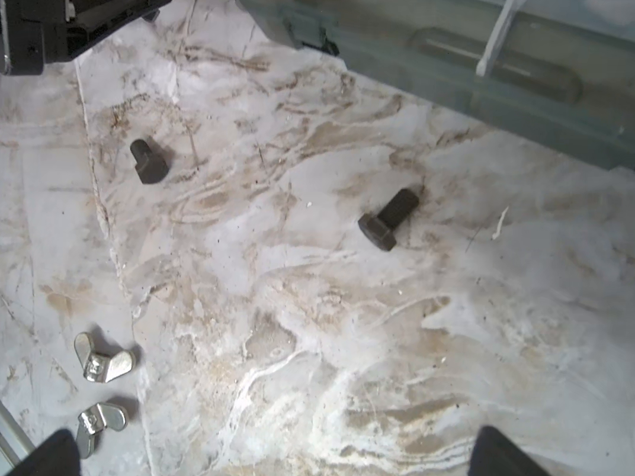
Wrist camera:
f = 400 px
How far ahead of your fingertips is the black screw at [377, 226], counting only the way the gripper faces?
Answer:
13.5 cm.
Compared with the jaws, is the black screw at [377, 226] on the left or the right?
Answer:
Right.
